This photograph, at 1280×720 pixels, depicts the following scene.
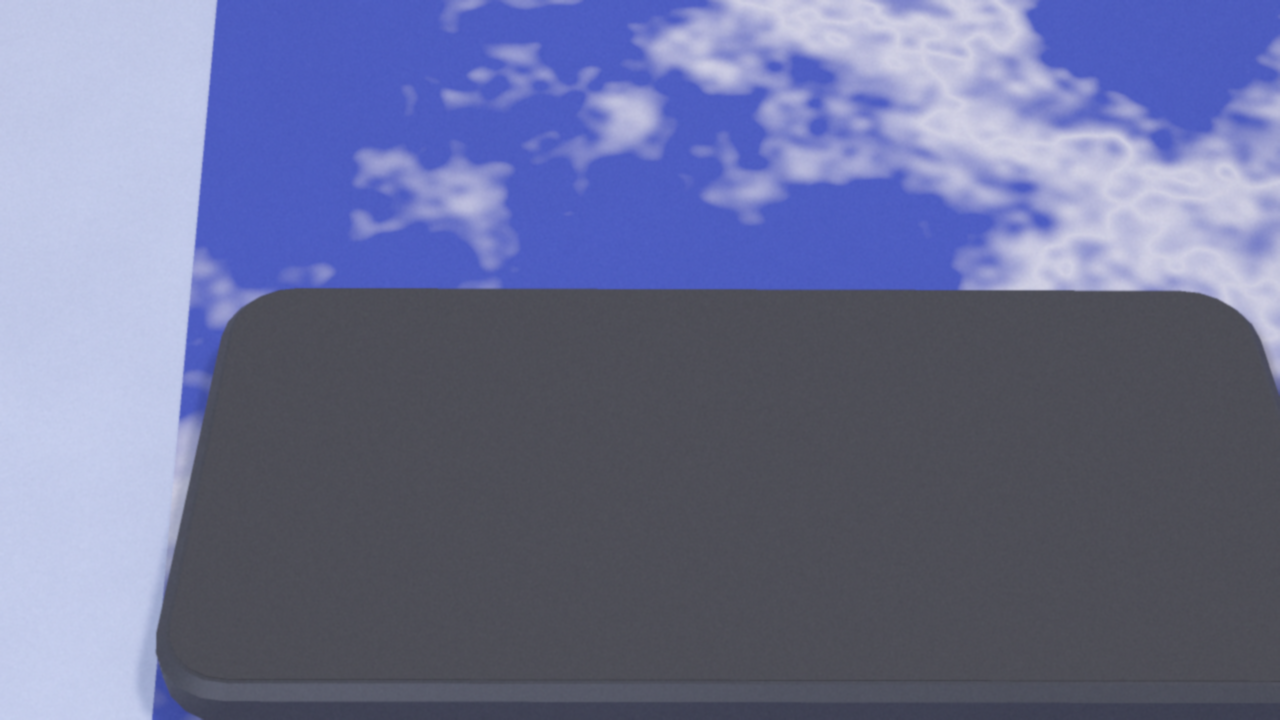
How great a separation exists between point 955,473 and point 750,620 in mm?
37

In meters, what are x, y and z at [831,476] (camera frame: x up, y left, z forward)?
(-0.015, -0.025, 0.243)

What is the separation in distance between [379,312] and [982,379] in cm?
8.5

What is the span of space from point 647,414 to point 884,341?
0.036m

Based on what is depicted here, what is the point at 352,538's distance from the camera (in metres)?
0.235

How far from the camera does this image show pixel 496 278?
281mm

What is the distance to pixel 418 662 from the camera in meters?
0.222

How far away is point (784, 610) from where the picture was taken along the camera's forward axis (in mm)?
228

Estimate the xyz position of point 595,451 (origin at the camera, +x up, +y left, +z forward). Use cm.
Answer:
(-1.2, 0.6, 24.6)

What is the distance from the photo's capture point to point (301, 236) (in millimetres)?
288

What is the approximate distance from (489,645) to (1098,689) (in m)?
0.073

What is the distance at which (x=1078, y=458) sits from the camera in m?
0.246

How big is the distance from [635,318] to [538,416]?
2.3cm

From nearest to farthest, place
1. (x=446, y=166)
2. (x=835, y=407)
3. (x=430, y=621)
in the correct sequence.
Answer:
(x=430, y=621)
(x=835, y=407)
(x=446, y=166)

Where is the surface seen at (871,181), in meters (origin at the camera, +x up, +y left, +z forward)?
(0.029, -0.037, 0.298)

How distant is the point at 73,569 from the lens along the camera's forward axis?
24.2 cm

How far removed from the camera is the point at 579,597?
0.229m

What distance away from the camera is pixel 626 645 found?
0.224 m

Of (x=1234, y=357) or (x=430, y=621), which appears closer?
(x=430, y=621)

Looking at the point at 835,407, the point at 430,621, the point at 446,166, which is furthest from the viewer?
the point at 446,166

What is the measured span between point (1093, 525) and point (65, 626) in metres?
0.131

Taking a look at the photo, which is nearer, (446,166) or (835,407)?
(835,407)

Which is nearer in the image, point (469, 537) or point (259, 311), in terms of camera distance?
point (469, 537)
